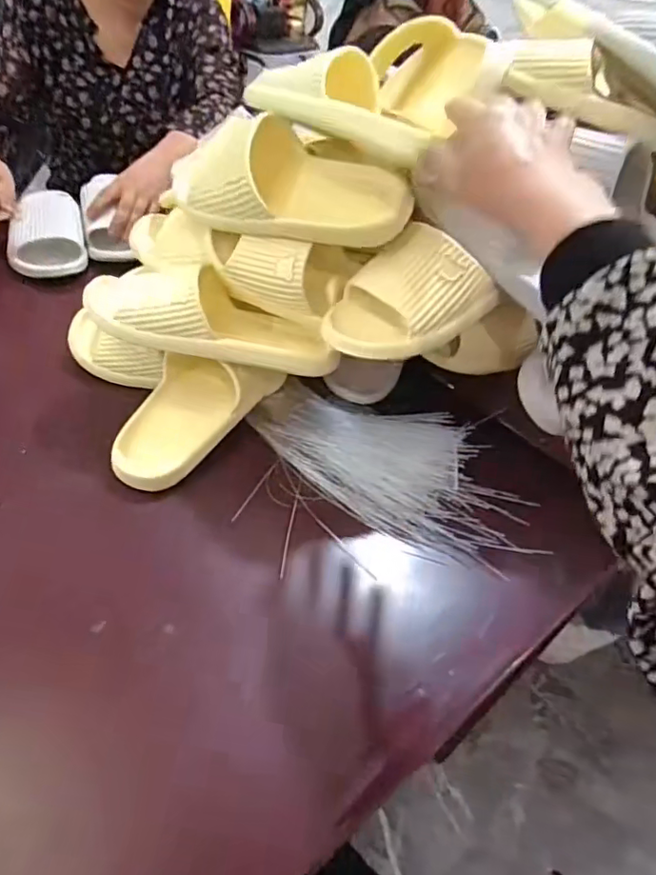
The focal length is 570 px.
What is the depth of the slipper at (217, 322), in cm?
59.1
